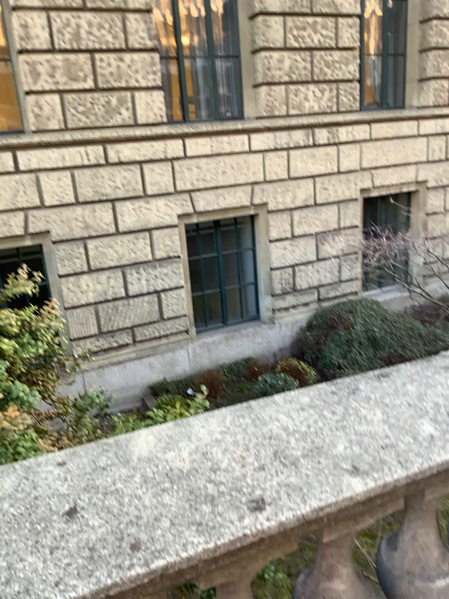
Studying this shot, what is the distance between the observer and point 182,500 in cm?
78

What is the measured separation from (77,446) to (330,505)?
19.8 inches

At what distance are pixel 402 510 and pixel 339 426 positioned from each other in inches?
15.9

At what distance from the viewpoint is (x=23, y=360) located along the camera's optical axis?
2.06 metres

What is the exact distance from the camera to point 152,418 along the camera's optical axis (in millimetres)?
1428

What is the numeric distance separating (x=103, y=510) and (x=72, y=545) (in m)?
0.07

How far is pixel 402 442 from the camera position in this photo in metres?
0.91

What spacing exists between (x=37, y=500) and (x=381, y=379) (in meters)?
0.76

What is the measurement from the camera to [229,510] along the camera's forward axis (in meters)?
0.76

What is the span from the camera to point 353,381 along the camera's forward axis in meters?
1.13

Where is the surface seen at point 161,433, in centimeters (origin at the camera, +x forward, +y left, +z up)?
(96, 12, -27)

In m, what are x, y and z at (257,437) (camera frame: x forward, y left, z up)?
(0.93, -0.06, -0.27)

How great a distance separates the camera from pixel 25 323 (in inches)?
78.3

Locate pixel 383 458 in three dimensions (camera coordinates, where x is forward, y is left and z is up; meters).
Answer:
(0.87, -0.28, -0.29)

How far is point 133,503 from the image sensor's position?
770 mm

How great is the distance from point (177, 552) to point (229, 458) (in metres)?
0.20

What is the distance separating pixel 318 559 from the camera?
3.66 ft
